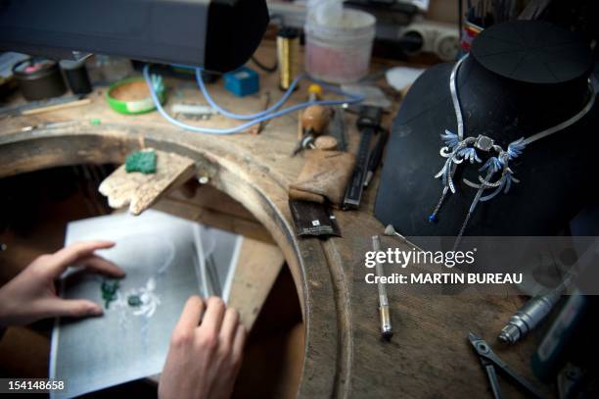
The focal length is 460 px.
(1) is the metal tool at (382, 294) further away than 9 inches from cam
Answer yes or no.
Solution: Yes
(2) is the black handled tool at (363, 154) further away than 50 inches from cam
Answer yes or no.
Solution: No
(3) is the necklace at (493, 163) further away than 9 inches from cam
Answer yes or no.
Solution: Yes
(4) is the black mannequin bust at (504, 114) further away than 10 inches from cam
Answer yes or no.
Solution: Yes
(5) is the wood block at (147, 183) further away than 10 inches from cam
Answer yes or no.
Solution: Yes
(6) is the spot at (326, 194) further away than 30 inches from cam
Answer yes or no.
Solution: No
